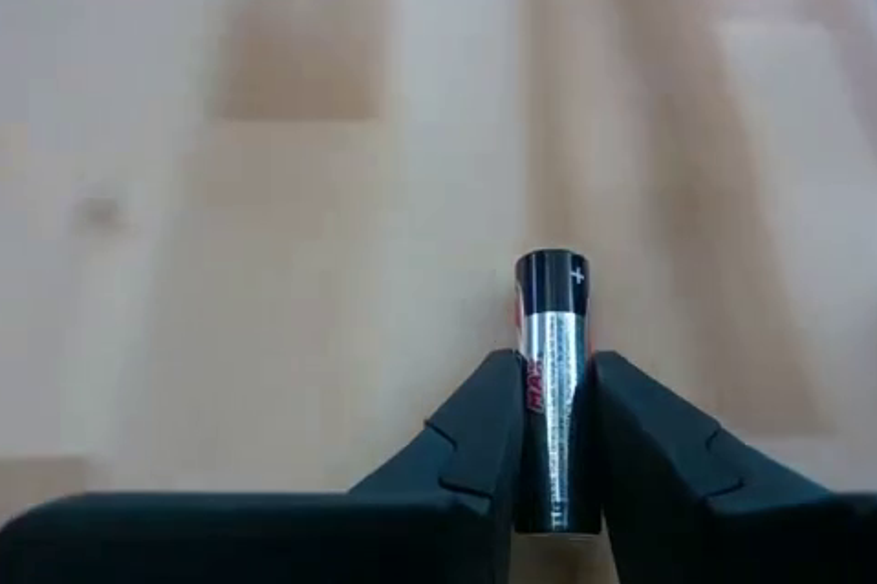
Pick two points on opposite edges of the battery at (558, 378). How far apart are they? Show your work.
Real size ≈ 4.1 cm
Edges: (558, 249), (558, 533)
Size in the image = 533 - 249 = 284 px
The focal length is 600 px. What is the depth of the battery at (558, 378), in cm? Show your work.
Depth = focal length × real size / size in the image = 600 × 4.1 / 284 = 8.7 cm
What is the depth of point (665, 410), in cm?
8.0
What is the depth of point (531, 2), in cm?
13.6
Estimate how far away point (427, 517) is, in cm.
3.6
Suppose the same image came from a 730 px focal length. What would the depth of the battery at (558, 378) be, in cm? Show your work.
Depth = focal length × real size / size in the image = 730 × 4.1 / 284 = 10.5 cm
